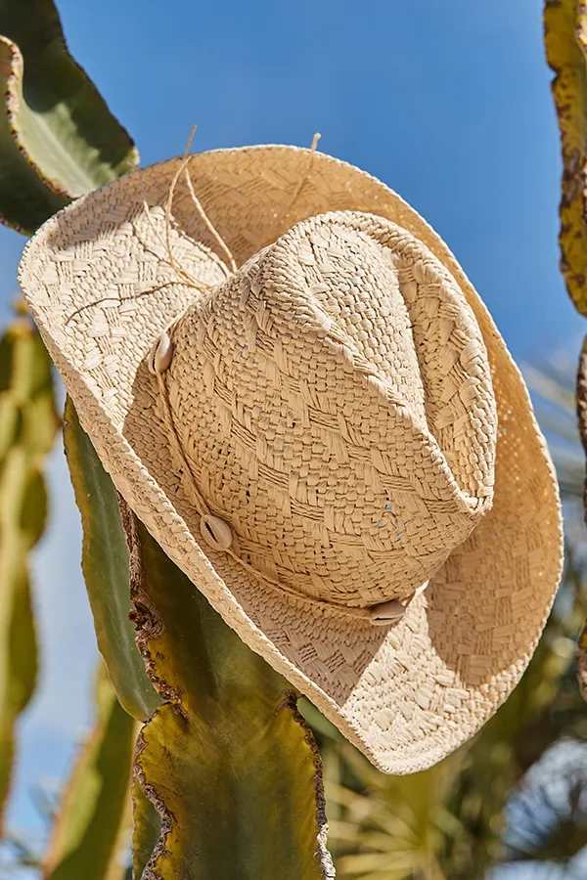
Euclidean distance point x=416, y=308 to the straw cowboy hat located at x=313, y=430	4.0 in
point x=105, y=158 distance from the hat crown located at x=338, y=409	13.7 in
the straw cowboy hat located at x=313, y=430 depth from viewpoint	24.7 in
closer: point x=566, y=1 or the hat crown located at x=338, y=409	The hat crown located at x=338, y=409
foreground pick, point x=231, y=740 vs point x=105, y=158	Point x=231, y=740
